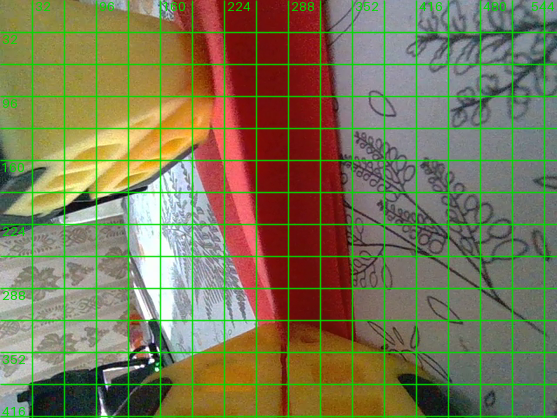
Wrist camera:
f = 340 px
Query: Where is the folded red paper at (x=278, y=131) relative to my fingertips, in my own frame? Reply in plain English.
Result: Head 0 cm left, 6 cm up and 0 cm forward.
